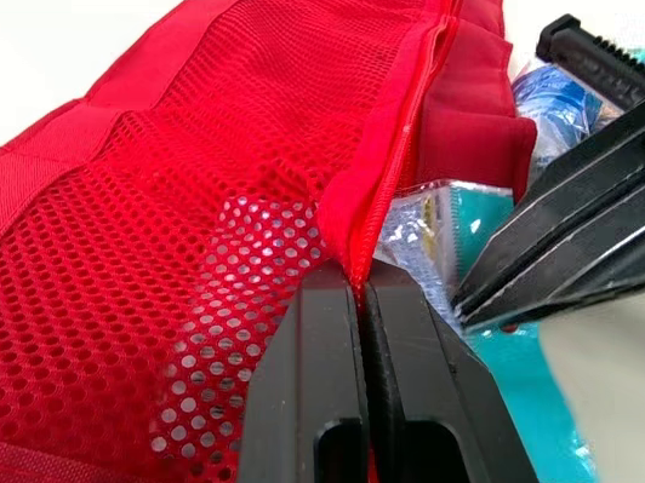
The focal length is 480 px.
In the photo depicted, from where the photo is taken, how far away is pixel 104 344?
9.6cm

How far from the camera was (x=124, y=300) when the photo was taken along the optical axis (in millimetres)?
105

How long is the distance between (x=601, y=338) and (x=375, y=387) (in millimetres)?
93

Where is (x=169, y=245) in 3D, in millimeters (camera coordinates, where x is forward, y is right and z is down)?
(117, -38, 1)

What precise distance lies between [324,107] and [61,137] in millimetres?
85

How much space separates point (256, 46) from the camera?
178 mm

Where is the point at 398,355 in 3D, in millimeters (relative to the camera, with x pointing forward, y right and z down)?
(64, 10, 15)

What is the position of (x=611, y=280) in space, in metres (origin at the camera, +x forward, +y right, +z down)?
(0.099, 0.059, 0.008)

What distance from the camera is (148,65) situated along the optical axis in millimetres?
183

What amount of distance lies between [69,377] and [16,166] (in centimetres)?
7.5

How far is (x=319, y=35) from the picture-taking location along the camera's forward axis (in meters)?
0.19

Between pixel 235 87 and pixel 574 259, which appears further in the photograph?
pixel 235 87

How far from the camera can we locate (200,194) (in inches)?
5.04

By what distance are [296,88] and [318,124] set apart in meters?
0.02

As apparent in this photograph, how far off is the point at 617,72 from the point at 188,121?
127mm

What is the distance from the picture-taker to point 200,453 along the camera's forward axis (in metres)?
0.09

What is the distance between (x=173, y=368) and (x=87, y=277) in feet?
0.11

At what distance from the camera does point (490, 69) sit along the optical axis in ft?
0.64

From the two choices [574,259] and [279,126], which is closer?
[574,259]

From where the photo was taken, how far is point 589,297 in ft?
0.34

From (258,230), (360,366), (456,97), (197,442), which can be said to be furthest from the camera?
(456,97)

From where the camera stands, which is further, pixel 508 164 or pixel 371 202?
pixel 508 164

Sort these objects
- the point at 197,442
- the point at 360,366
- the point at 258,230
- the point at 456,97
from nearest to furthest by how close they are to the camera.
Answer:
the point at 360,366, the point at 197,442, the point at 258,230, the point at 456,97
